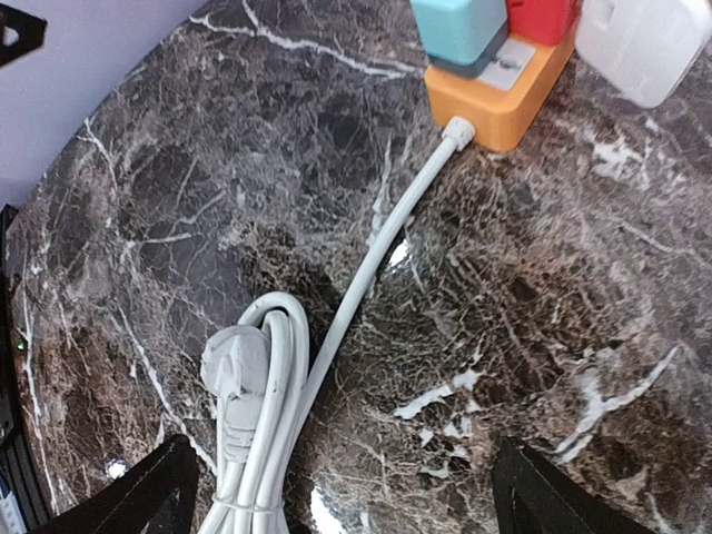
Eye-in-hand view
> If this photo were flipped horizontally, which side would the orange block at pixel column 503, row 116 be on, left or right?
Left.
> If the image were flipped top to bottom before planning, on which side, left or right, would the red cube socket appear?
Right.
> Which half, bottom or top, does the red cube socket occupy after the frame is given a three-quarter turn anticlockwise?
Bottom.
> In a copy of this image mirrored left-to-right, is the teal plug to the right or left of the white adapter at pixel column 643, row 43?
Right.
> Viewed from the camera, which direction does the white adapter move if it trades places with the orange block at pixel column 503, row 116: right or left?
Left.
